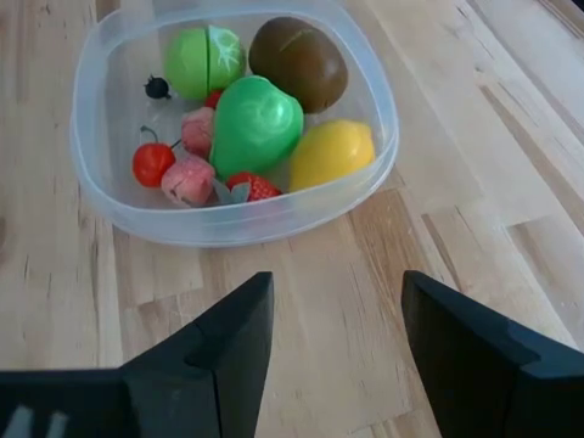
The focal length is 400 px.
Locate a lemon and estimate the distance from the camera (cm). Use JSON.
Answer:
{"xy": [330, 153], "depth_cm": 21.3}

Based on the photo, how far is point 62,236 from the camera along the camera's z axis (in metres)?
0.226

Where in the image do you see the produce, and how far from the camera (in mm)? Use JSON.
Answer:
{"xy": [256, 122], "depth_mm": 212}

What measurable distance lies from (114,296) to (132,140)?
103mm

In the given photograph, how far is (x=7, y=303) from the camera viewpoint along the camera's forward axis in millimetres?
207

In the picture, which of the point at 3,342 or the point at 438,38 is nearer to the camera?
the point at 3,342

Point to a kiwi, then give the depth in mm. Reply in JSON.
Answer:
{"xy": [298, 61], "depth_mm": 230}

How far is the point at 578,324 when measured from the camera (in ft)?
0.666

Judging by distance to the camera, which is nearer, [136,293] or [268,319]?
[268,319]

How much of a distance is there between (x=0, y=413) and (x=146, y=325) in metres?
0.175

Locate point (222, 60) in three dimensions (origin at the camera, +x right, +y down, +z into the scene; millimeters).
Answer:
(-43, -98, 246)

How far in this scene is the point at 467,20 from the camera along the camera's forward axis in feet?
1.100

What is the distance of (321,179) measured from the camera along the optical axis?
216 millimetres

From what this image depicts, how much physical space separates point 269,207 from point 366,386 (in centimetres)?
9.8

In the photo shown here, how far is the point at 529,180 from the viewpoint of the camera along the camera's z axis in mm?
250

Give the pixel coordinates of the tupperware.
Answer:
[104,183]

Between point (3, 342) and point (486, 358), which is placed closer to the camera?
point (486, 358)

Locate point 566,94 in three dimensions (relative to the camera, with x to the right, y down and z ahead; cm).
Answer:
(20.8, -9.5, 29.1)

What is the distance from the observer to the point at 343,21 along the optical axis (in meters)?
0.263

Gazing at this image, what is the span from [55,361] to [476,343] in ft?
0.648

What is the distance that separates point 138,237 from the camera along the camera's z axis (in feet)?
0.743
